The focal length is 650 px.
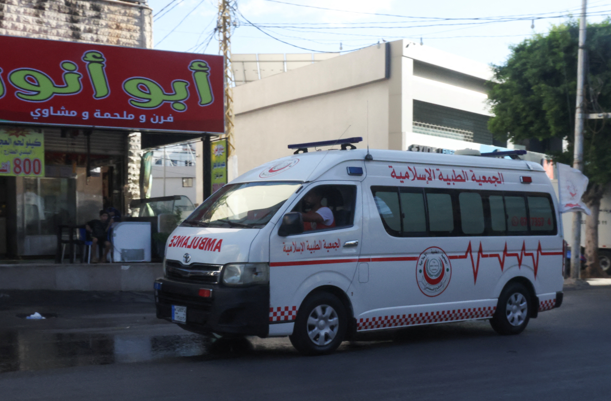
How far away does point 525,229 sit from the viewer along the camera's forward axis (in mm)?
9349

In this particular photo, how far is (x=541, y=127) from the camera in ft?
63.9

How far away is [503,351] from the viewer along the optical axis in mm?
7913

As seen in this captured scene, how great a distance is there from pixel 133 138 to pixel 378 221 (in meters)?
9.87

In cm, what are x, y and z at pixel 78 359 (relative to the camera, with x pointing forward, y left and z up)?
(694, 244, -171)

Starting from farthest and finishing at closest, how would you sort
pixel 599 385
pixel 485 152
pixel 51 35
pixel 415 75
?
pixel 415 75, pixel 51 35, pixel 485 152, pixel 599 385

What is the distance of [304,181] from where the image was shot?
7.41m

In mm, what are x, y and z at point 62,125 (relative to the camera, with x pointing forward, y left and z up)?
(11860, 4461, 1382)

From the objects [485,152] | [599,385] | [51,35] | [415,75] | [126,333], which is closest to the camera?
[599,385]

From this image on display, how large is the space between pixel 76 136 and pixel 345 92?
1422cm

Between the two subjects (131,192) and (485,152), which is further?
(131,192)

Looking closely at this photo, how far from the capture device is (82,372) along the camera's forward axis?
6312mm

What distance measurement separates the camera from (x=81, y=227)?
13.1 m

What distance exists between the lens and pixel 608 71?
17879 millimetres

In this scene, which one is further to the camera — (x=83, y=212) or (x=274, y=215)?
(x=83, y=212)

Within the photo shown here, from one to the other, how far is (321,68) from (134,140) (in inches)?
504

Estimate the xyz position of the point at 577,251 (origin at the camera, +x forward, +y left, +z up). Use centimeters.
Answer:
(1801, -748, -142)

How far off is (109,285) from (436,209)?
23.2 feet

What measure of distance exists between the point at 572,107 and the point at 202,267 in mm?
15153

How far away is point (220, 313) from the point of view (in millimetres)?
6679

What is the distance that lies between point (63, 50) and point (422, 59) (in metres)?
15.4

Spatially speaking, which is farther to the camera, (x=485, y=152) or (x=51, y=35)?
(x=51, y=35)

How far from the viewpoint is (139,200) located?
49.9ft
